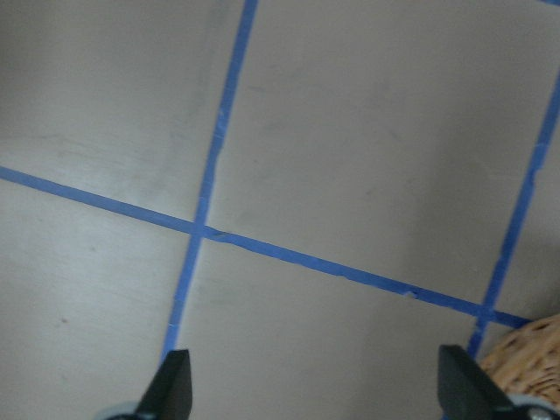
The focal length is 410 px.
- How far from the camera would you say the point at x=37, y=262 is? Tell me briefly.
- Close to 34.5cm.
- distance from camera to the point at x=106, y=119? Tell me briefly.
- The depth is 32.4cm.
- Camera-to-point at x=74, y=52 range? Tell me briefly.
- I'd say 31.9cm.
- What's the distance from my viewpoint to the point at x=111, y=347? Tell me briefly.
- Depth: 35.1cm.
- What distance separates the point at x=131, y=392 from the point at x=106, y=119? Tell me briefly.
- I get 23.5cm.
- I want to know how far the point at x=45, y=367 is from the camera. Tell me briefly.
- Maybe 35.8cm.
- Let me check the distance from the point at x=74, y=52 to the point at x=111, y=347. Tell me briefly.
- Estimated: 24.6cm.
- Estimate how far from the lens the point at x=320, y=267 is. Tell me briefly.
- Somewhere near 32.8cm.
